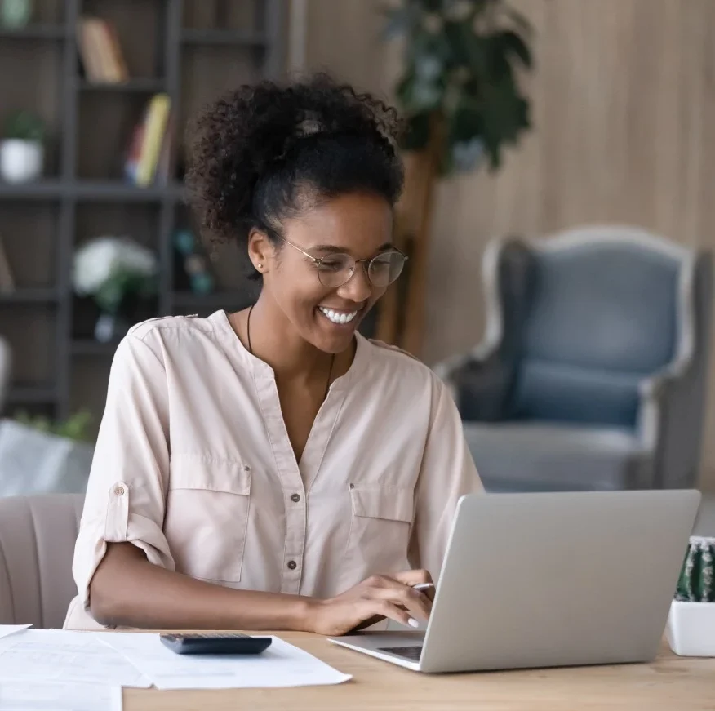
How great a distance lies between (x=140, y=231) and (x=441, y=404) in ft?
23.3

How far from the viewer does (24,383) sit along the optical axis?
10.5 metres

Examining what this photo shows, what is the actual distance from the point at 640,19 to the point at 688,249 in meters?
3.07

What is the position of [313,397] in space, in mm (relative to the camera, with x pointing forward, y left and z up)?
(3535, 63, -60)

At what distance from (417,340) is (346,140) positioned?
6.98m

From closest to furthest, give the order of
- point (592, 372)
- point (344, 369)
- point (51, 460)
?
point (344, 369) < point (51, 460) < point (592, 372)

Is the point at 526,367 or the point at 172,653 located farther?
the point at 526,367

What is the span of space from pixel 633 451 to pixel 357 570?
16.5ft

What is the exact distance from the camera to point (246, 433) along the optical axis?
11.1ft

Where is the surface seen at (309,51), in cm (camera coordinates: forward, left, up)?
(1131, 22, 138)

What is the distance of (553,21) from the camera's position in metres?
11.9

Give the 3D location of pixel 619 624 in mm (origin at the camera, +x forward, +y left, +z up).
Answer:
(2534, -266, -273)

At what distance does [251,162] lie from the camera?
3581mm

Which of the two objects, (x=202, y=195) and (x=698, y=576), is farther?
(x=202, y=195)

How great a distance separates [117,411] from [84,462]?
136cm

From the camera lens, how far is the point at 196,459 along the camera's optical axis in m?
3.28

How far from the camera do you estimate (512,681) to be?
7.85 feet

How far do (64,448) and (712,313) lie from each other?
5.36m

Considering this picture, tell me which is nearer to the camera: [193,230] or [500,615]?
[500,615]

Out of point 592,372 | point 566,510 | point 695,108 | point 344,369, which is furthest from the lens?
point 695,108

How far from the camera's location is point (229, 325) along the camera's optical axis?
3542 millimetres

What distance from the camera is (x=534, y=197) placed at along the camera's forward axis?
12.1m

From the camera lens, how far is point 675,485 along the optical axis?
893 cm
